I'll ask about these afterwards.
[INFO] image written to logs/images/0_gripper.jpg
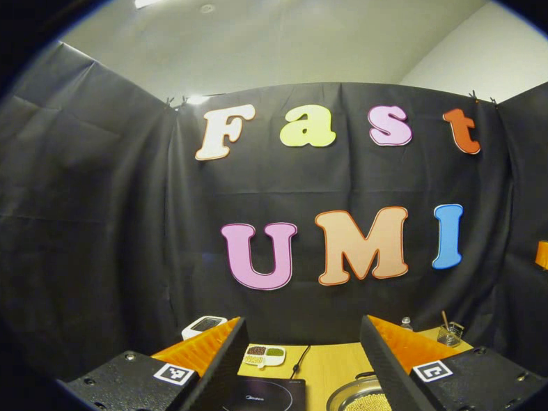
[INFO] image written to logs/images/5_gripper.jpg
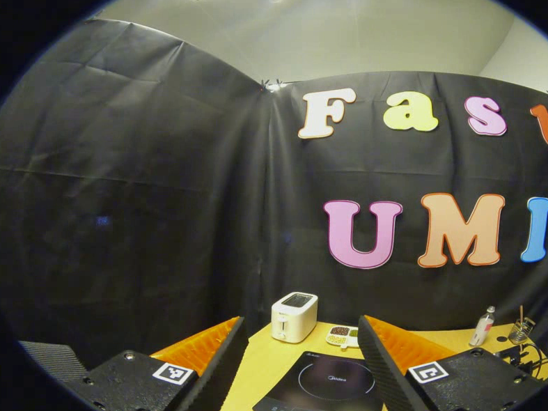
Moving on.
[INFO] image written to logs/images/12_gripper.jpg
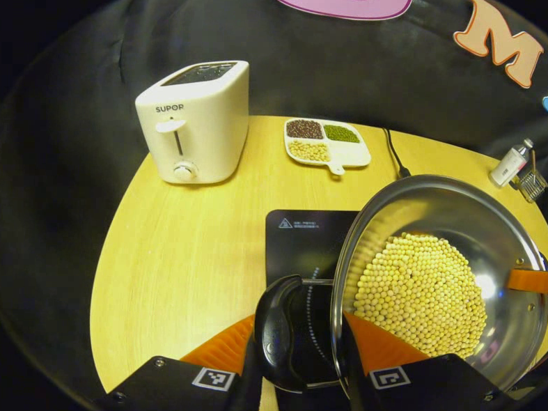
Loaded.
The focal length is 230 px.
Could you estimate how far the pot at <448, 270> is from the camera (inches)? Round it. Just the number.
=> 7
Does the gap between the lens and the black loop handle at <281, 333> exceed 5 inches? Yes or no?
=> no
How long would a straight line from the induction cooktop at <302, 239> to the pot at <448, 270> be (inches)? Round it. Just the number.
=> 7
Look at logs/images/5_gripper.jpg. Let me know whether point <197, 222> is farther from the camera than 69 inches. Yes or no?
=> no
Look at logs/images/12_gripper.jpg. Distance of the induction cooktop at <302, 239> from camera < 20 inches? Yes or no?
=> yes
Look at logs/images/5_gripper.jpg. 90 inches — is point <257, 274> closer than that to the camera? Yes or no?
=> yes
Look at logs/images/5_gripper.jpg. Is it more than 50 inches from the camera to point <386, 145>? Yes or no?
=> no
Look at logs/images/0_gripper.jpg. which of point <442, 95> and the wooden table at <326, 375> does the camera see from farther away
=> point <442, 95>
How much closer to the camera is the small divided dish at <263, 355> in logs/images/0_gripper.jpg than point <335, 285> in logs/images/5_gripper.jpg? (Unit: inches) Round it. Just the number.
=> 6
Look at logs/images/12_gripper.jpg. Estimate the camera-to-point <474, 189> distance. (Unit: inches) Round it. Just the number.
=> 6
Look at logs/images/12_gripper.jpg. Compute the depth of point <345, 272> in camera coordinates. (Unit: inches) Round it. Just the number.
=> 5
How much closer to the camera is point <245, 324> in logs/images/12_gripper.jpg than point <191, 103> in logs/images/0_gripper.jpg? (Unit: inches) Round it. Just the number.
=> 34
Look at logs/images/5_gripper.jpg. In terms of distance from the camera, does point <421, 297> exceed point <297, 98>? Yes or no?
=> no
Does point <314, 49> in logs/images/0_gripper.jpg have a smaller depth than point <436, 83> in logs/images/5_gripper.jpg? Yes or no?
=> no
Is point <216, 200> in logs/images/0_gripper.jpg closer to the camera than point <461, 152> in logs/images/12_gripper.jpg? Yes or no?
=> no
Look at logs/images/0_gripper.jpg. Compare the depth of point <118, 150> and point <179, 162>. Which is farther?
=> point <179, 162>
